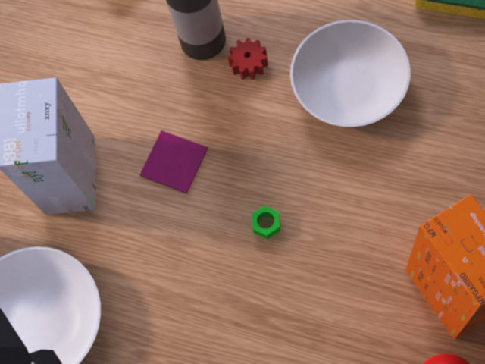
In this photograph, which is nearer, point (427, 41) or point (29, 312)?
point (29, 312)

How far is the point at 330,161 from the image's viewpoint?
1.047m

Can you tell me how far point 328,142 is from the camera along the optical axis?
105.7 centimetres

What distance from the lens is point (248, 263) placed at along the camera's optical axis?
1013 mm

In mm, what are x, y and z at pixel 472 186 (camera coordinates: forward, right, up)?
(1019, 272, -6)

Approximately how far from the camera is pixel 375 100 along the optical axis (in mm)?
1065

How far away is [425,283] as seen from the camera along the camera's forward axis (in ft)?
3.077

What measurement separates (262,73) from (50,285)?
0.370 m

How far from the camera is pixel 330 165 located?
3.431 ft

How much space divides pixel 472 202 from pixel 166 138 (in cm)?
40.4

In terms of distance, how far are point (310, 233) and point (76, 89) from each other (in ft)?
1.179

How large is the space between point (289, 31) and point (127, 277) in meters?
0.376

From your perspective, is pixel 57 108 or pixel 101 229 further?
pixel 101 229

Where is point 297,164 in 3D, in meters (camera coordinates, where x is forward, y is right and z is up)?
(1.050, 0.067, 0.022)

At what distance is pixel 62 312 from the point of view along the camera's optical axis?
101.0 cm

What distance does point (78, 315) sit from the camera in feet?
3.297

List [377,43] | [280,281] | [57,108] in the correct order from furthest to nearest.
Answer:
[377,43] > [280,281] > [57,108]
